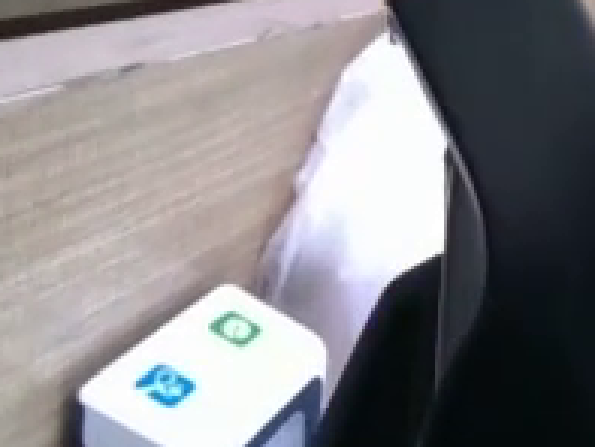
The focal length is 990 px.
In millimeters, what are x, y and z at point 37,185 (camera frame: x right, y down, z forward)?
(-72, -10, 313)

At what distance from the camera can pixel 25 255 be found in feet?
1.058

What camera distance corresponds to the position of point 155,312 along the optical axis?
40.6 centimetres

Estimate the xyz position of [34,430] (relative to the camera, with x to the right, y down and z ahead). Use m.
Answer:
(-0.089, 0.073, 0.365)

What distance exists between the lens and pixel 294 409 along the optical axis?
1.329ft

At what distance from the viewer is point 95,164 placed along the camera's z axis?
1.096ft

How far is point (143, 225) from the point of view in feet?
1.227

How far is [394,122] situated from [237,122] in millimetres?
81

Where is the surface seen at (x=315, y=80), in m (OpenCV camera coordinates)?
(0.010, -0.061, 0.446)

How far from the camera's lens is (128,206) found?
0.359 metres

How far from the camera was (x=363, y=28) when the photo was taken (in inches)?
18.40

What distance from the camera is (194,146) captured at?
0.381 meters

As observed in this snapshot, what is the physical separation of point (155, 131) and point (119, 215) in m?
0.031

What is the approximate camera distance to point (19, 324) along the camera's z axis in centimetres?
33.4

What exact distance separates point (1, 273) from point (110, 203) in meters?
0.047
